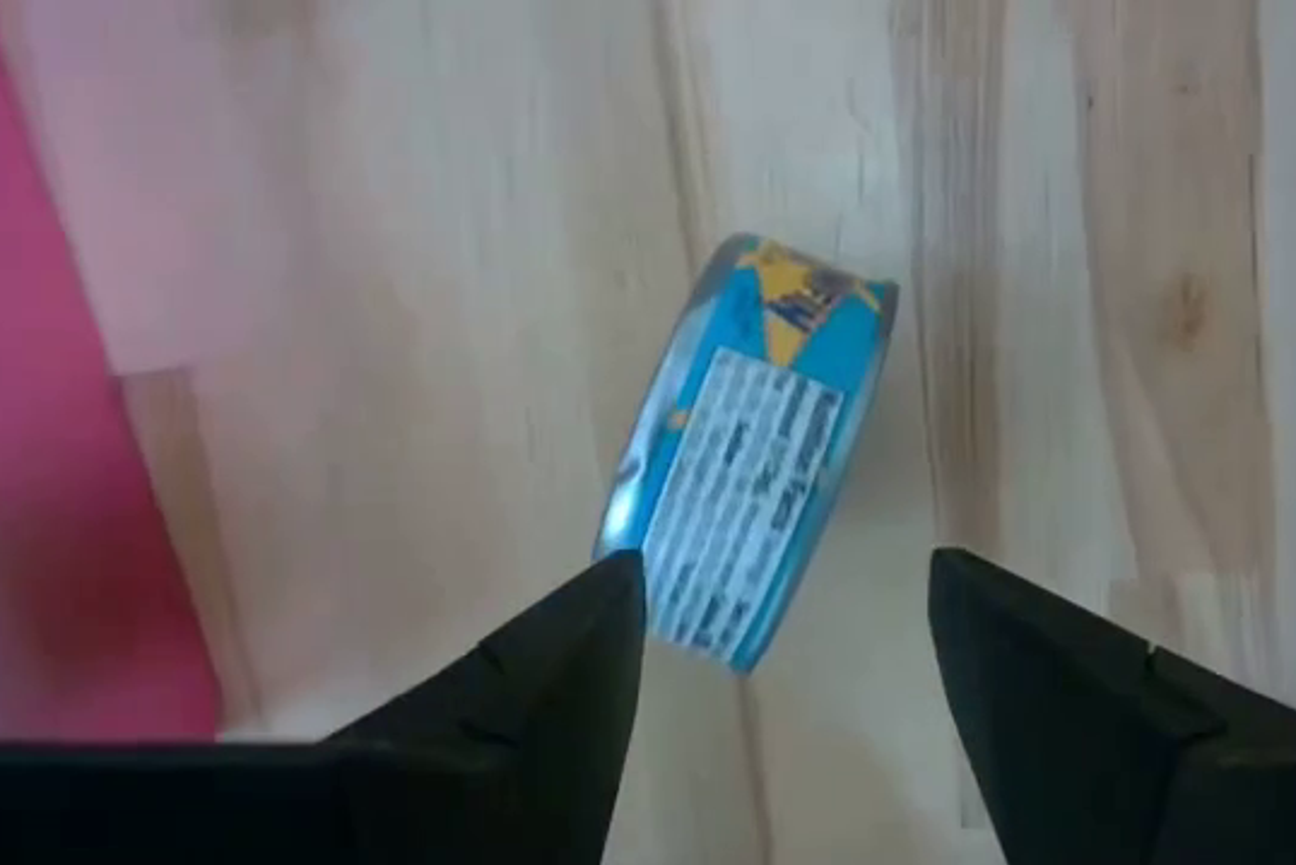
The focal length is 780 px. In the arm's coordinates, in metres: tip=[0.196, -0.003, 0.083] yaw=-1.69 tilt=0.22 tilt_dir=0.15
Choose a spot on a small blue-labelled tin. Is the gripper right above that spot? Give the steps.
Small blue-labelled tin: at (752, 459)
Going straight down, the gripper lands at: (791, 548)
Gap right in the picture ≈ -0.007 m
Gap up in the picture ≈ 0.014 m
Picture right, in the arm's axes = (cos(yaw), sin(yaw)) = (cos(-1.69), sin(-1.69)) = (-0.119, -0.993)
Picture up, in the arm's axes = (-sin(yaw), cos(yaw)) = (0.993, -0.119)
Move = gap right × picture right + gap up × picture up = -0.007 × (-0.119, -0.993) + 0.014 × (0.993, -0.119) = (0.015, 0.005) m
Goal = tip + move = (0.196, -0.003) + (0.015, 0.005) = (0.211, 0.002) m
Length of the move = √(0.015² + 0.005²) = 0.016 m
Lined up (within 0.02 m)? 0.016 < 0.02, so yes
